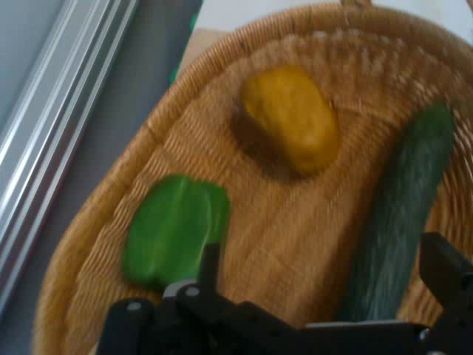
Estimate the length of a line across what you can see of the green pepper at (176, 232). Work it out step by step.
Real size: about 7.8 cm
Opposite edges: (162, 288), (191, 178)
Size in the image = sqrt((191 - 162)^2 + (288 - 178)^2) = 114 px
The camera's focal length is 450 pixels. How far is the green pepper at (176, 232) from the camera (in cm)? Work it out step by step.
Distance from the camera = focal length * real size / size in the image = 450 * 7.8 / 114 = 30.8 cm
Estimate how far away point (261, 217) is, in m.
0.344
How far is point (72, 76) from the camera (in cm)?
40.1
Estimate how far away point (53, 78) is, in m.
0.396
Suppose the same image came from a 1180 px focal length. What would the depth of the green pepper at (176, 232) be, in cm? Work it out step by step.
Distance from the camera = focal length * real size / size in the image = 1180 * 7.8 / 114 = 80.7 cm
